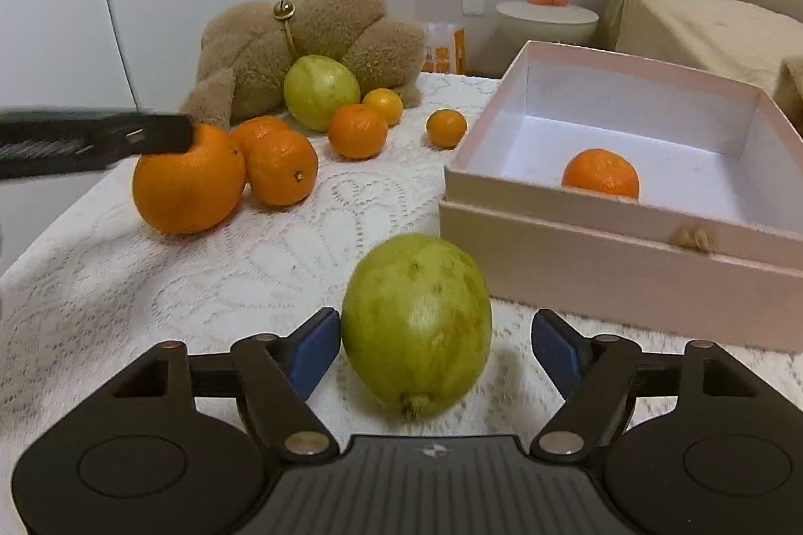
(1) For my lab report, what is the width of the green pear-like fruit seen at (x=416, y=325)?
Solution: 4.7 cm
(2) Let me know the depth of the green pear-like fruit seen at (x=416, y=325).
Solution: 12.3 cm
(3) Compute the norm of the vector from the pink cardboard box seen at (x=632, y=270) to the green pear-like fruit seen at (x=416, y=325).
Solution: 9.5 cm
